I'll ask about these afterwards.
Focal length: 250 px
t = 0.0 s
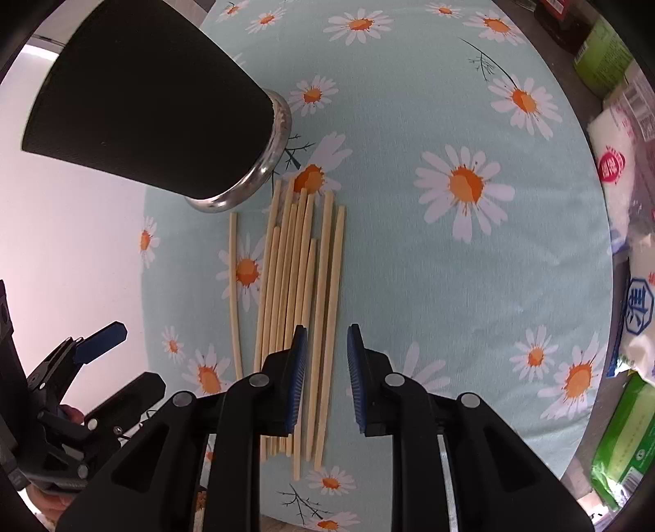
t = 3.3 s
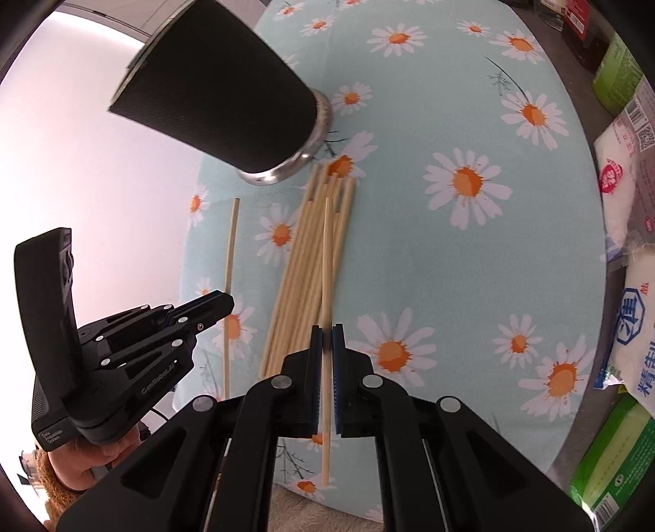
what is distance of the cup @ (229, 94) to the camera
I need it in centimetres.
around 12.2cm
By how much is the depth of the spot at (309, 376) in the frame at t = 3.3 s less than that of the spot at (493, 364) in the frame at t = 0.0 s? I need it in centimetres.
5.8cm
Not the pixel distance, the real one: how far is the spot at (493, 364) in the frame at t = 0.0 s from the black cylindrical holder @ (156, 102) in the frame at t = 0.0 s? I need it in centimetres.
around 27.8cm
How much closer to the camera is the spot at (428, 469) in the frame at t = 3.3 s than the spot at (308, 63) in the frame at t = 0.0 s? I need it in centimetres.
14.8cm
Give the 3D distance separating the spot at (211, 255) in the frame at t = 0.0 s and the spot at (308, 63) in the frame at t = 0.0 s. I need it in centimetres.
around 21.9cm
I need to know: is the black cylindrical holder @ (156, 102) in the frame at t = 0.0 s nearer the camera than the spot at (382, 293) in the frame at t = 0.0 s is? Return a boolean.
true
